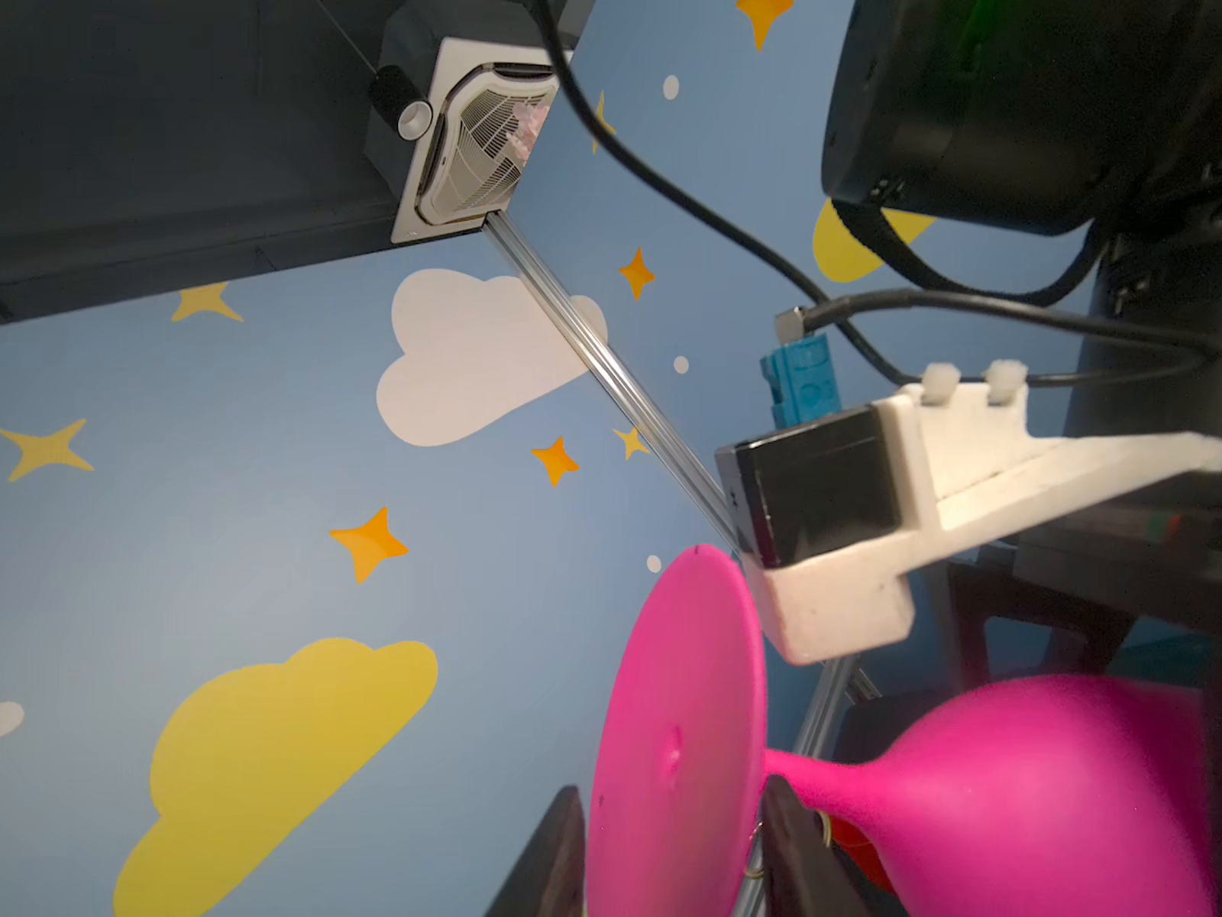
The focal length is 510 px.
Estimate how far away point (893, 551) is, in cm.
9.3
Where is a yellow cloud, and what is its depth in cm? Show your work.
Pixel: (273, 733)
Edges: (190, 695), (305, 817)
Apparent size = sqrt((305 - 190)^2 + (817 - 695)^2) = 168 px
Actual size ≈ 12.6 cm
Distance = focal length * actual size / apparent size = 510 * 12.6 / 168 = 38.2 cm
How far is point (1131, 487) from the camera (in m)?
0.102
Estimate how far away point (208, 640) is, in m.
0.419
